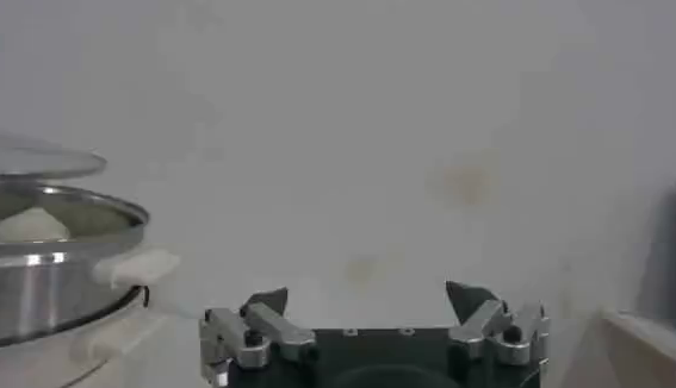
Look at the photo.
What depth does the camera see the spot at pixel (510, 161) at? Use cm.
Roughly 66.6 centimeters
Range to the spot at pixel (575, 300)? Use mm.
Roughly 673 millimeters
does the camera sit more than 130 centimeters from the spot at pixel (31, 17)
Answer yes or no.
No
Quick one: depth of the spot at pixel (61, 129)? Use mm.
Roughly 685 millimeters
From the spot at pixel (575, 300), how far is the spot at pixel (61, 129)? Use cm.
Roughly 93.7 centimeters
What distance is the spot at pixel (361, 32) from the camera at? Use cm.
Roughly 66.7 centimeters
